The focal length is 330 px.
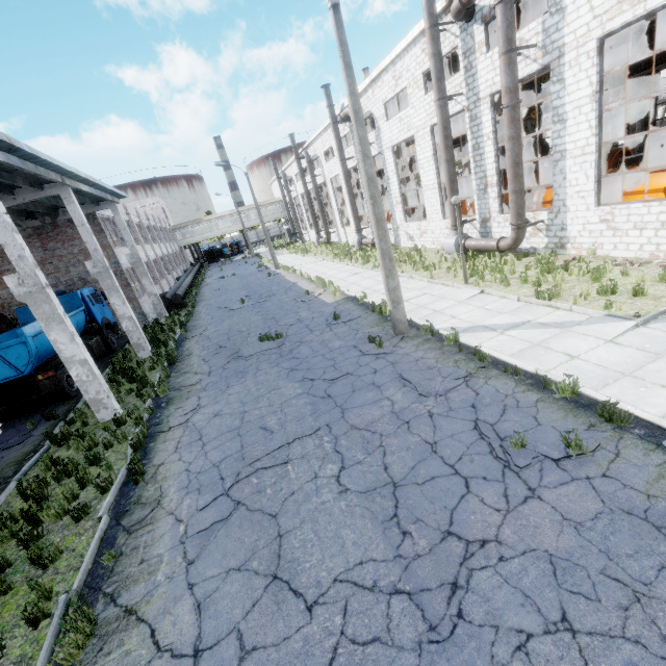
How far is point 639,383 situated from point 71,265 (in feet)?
87.4

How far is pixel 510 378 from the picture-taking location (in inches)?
282

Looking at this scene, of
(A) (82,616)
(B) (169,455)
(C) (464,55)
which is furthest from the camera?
(C) (464,55)

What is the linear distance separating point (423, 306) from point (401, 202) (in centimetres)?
1429

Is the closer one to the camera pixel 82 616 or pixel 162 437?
pixel 82 616

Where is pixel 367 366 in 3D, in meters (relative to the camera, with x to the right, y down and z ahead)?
(0.98, 0.95, 9.34)

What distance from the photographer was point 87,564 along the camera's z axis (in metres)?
5.41

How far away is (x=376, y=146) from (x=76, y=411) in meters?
24.1

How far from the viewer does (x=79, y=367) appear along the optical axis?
997cm

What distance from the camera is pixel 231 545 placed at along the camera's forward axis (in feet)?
16.9

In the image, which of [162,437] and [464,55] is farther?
[464,55]

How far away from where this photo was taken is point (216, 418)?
8.87 meters

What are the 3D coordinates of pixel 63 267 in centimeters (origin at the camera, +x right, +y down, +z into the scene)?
(-1655, -400, 2048)

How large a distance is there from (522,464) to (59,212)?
81.8 ft

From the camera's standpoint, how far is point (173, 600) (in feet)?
15.0

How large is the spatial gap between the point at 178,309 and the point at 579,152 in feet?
81.9

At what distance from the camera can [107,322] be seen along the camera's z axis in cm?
1861

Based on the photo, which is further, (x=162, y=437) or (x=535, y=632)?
(x=162, y=437)

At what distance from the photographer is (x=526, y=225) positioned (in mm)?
14117

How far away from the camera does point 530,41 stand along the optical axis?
40.2 ft

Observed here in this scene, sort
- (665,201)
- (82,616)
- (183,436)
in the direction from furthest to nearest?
(665,201) > (183,436) > (82,616)

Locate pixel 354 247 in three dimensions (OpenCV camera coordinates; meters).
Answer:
(2.12, -8.52, 33.03)

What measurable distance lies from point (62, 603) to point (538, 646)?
6188 mm
